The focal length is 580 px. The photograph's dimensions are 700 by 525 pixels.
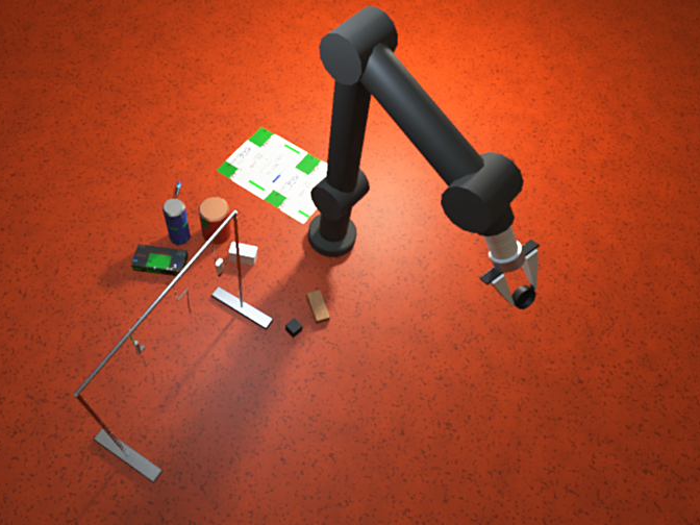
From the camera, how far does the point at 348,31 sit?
3.200ft

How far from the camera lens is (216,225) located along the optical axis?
140.1 cm

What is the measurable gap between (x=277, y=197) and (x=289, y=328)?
15.94 inches

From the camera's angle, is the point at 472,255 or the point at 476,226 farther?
the point at 472,255

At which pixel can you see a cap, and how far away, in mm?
(523, 297), 1196 mm

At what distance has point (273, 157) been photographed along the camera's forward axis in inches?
64.87

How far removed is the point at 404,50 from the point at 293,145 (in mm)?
570

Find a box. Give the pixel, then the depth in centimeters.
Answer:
(159,259), 140.2 centimeters

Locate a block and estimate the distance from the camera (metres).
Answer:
[318, 306], 1.399 metres

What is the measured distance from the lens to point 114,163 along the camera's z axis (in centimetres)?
157.0

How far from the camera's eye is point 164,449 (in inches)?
47.25

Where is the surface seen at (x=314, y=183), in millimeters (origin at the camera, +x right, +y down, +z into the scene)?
(-100, -218, 1616)

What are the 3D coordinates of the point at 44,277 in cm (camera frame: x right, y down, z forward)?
(-74.2, 3.6, 136.6)

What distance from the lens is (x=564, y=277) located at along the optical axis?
1.56 meters

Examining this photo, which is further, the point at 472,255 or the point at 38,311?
the point at 472,255

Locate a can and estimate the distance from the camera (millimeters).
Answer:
(176, 221), 1369 millimeters

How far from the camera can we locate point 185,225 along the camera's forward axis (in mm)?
1409

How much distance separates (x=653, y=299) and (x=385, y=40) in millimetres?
1013

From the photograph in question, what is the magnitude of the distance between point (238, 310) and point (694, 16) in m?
2.01

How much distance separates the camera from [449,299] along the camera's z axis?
1478 millimetres

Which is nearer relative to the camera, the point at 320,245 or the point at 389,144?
the point at 320,245
